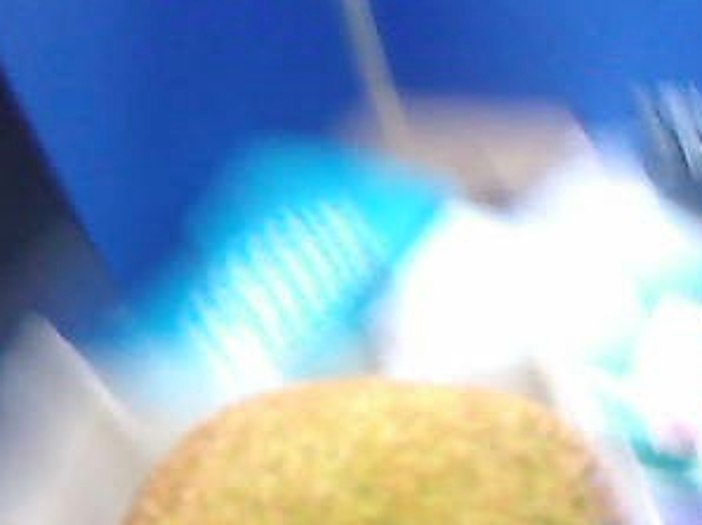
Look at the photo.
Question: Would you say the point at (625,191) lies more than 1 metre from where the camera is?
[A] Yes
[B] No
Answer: [B] No

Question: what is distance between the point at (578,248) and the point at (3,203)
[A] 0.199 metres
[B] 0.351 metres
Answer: [B] 0.351 metres

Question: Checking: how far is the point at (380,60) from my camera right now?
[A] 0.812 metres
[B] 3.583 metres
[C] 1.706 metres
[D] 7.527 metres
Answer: [A] 0.812 metres

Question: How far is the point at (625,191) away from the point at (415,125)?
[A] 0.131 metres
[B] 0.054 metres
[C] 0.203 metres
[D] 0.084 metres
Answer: [C] 0.203 metres

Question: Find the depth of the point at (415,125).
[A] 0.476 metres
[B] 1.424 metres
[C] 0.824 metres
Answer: [C] 0.824 metres

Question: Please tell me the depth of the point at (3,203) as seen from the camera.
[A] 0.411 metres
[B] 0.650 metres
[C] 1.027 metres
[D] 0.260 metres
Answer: [A] 0.411 metres

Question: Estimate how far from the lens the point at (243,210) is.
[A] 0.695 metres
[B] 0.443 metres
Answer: [A] 0.695 metres

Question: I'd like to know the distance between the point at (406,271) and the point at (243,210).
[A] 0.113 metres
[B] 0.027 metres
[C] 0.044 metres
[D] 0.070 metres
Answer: [A] 0.113 metres

